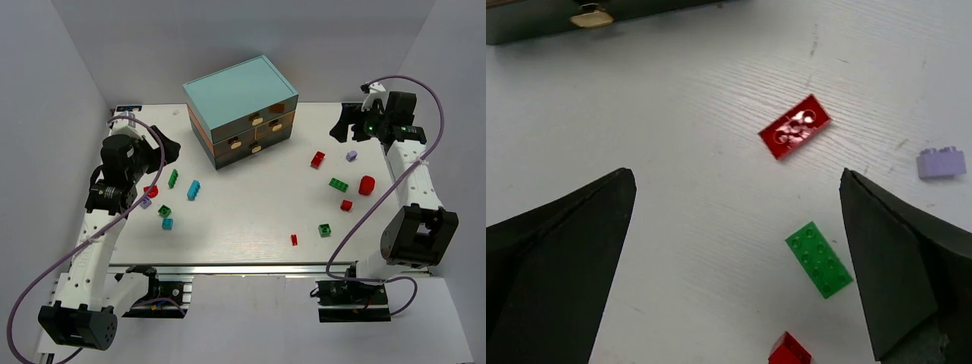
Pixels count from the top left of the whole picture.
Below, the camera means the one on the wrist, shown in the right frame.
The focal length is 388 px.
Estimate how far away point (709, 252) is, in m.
0.38
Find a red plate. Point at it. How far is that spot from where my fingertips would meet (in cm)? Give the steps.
Where the fingertips would meet: pixel (737, 177), depth: about 14.9 cm
Red plate: pixel (793, 129), depth: about 36.3 cm
Ahead = object depth - fingertip depth = 36.3 - 14.9 = 21.4 cm
Right of the fingertips: about 4.3 cm
Down from the fingertips: about -2.3 cm
Straight-line distance = sqrt(ahead^2 + right^2 + down^2) = sqrt(21.4^2 + 4.3^2 + (-2.3)^2) = 21.9 cm
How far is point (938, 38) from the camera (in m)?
0.36
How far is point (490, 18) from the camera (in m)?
0.40
